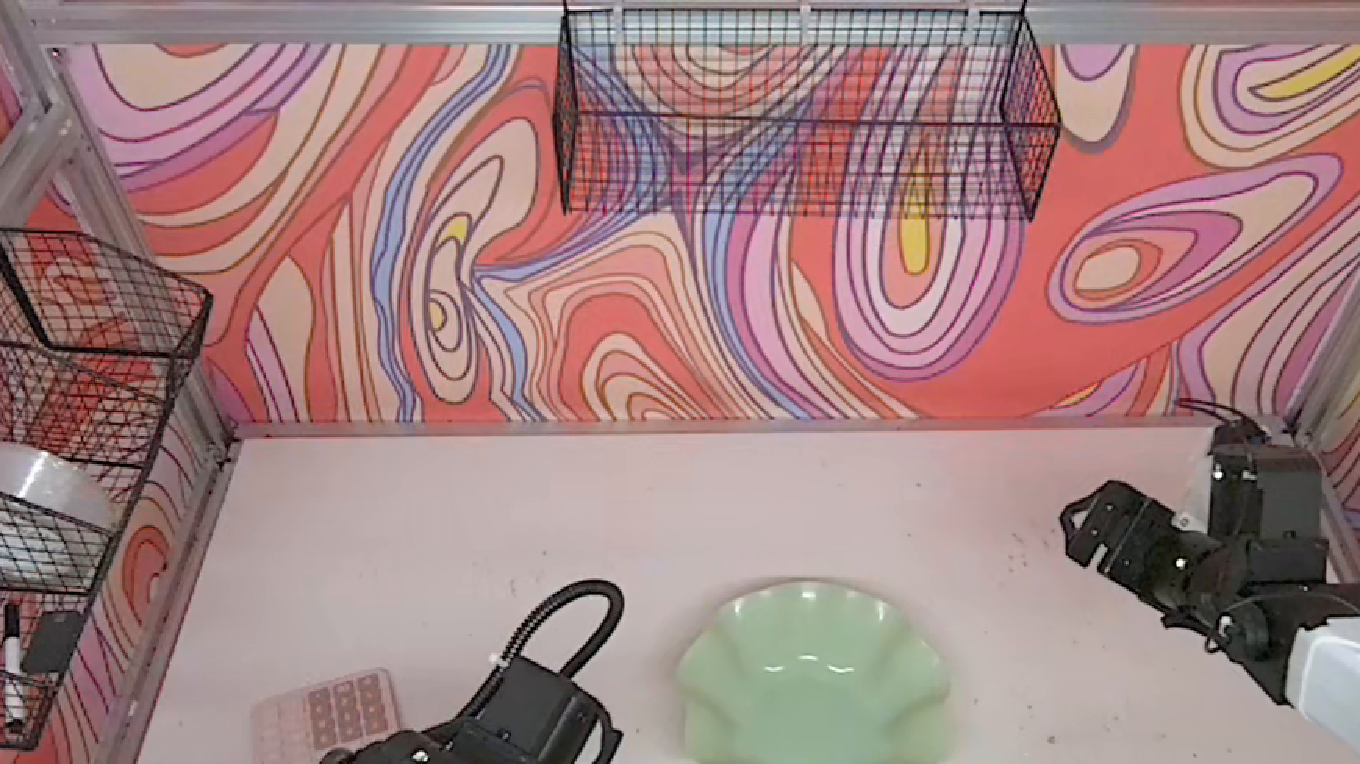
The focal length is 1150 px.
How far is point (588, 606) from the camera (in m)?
0.70
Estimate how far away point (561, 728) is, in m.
0.68
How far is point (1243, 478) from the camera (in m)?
0.72
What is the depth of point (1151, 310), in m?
1.18
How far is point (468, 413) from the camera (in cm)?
126.0
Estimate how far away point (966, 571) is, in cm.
111.9
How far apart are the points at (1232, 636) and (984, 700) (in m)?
0.36
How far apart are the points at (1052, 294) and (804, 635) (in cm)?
45.3
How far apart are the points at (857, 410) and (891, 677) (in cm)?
37.6
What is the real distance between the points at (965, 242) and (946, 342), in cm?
12.2
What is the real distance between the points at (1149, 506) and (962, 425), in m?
0.47
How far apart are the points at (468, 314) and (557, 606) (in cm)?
57.4
